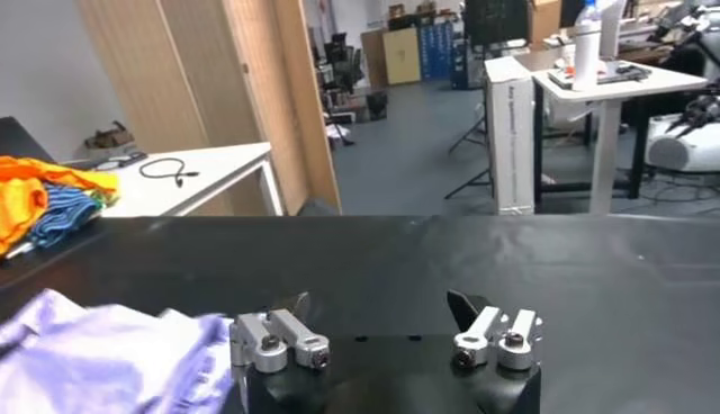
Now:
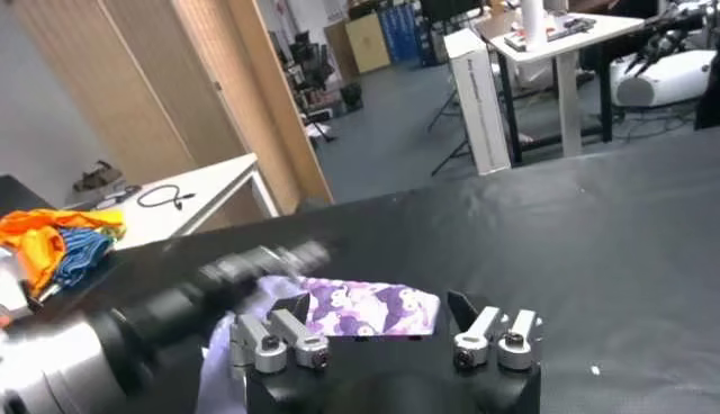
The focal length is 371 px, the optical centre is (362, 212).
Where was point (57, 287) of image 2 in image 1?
[30, 246]
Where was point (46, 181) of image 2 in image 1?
[58, 132]
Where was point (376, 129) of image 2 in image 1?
[395, 142]
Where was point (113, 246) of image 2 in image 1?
[100, 213]
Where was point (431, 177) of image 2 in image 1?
[444, 201]
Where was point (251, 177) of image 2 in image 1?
[261, 166]
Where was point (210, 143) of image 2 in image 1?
[228, 124]
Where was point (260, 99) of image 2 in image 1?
[286, 90]
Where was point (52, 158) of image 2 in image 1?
[69, 109]
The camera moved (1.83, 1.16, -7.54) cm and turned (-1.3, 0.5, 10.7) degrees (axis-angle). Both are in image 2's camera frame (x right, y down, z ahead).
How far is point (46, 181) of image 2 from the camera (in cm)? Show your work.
In image 1: (58, 132)
Lens distortion: small
Corrected for the turn = (58, 132) rotated by (1.3, -0.5, -10.7) degrees = (41, 181)
Disparity in x = 41 - 46 = -5 px, too small to triangulate
Depth ≈ 330.5 cm
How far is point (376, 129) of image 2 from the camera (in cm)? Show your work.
In image 1: (395, 142)
Lens distortion: small
Corrected for the turn = (395, 142) rotated by (1.3, -0.5, -10.7) degrees = (377, 129)
Disparity in x = 377 - 376 = 1 px, too small to triangulate
Depth ≈ 407.2 cm
